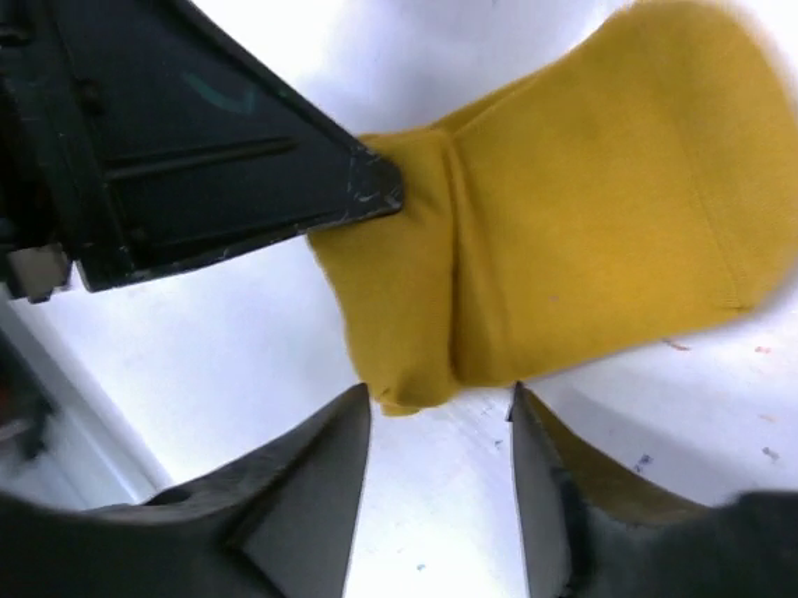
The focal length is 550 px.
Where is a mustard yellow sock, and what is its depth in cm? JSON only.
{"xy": [619, 201], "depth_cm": 14.8}
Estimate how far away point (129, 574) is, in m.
0.049
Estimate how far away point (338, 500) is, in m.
0.115
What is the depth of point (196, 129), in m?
0.128
